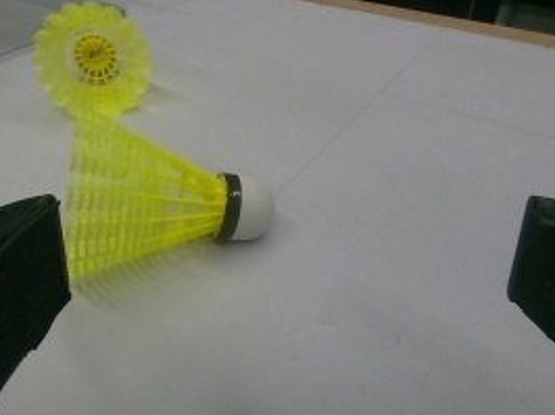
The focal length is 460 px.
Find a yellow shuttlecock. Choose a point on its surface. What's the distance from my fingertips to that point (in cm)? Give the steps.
Where the fingertips would meet: at (285, 224), depth ≈ 11.2 cm
Yellow shuttlecock: at (92, 61), depth ≈ 26.5 cm
Ahead = object depth − fingertip depth = 26.5 − 11.2 = 15.3 cm
Right of the fingertips ≈ -10.1 cm
Down from the fingertips ≈ -8.6 cm
Total distance = √(ahead² + right² + down²) = √(15.3² + (-10.1)² + (-8.6)²) = 20.2 cm
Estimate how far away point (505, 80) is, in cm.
30.7
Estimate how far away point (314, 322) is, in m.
0.158
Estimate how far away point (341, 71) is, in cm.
31.6
